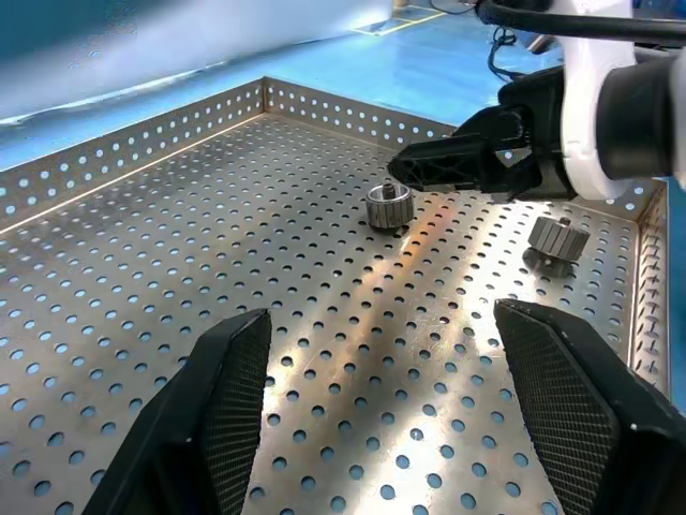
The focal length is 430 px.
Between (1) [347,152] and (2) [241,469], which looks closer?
(2) [241,469]

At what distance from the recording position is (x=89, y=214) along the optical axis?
1.082 ft

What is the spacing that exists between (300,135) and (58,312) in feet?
0.97

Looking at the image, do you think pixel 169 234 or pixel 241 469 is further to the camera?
pixel 169 234

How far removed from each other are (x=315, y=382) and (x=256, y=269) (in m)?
0.10

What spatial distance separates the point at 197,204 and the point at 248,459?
0.30 metres

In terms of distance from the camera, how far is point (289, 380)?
0.736ft

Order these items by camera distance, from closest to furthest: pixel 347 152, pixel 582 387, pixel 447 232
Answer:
pixel 582 387 < pixel 447 232 < pixel 347 152

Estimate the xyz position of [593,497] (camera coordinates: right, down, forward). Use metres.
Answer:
(0.038, 0.037, 0.064)

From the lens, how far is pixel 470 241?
32.8 centimetres

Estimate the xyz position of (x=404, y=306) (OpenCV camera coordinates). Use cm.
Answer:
(3.9, 3.0, 27.1)

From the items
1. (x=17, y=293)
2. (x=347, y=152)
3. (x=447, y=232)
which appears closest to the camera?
(x=17, y=293)

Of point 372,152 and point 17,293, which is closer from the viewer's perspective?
point 17,293

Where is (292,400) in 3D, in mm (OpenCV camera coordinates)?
(-27, 73, 219)

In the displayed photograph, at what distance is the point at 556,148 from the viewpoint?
180mm

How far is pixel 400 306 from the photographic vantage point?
27.1cm

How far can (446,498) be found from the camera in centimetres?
18.4

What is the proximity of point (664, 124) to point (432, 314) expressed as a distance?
15.4cm

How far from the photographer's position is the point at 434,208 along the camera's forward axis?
357mm

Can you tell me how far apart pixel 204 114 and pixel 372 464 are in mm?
372

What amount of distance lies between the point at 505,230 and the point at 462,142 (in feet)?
0.49

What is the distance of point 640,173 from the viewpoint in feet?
0.56

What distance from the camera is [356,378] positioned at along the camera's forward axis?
0.23 meters
